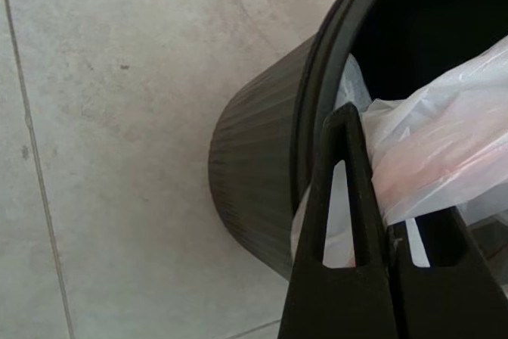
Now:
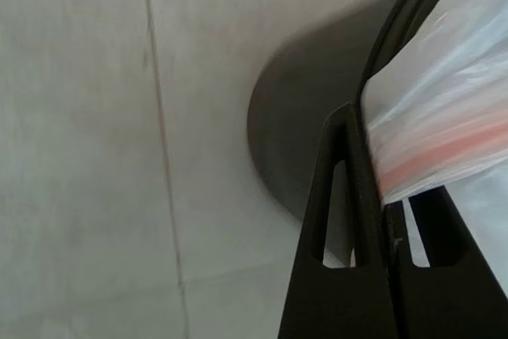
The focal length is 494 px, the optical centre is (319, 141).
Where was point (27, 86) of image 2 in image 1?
out of view
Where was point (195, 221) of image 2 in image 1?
[94, 318]
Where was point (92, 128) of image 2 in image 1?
out of view
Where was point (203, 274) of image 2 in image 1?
out of view
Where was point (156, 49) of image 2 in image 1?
[35, 142]
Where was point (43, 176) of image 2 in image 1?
out of view
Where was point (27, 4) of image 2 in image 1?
out of view
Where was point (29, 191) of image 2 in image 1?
out of view
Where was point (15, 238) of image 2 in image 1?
out of view
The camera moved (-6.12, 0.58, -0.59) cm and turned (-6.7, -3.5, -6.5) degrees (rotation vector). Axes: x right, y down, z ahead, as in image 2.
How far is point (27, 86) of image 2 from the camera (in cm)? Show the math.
Match in image 1: out of view, so can't triangulate
Depth ≈ 36.1 cm
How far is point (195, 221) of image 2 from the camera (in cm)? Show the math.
Match in image 1: (94, 318)
Lens distortion: small
Without the rotation = (94, 318) rotated by (6.7, 3.5, 6.5) degrees = (121, 229)
Shift in x = 121 − 195 = -74 px
Pixels from centre = 121 − 319 = -198 px
Depth = (focal length × move right − pixels from centre × move ahead) / shift = (494 × (-6.12) − (-198) × (-0.59)) / (-74) = (-3023.28 − 116.82) / (-74) = -3140.1 / (-74) = 42.4 cm
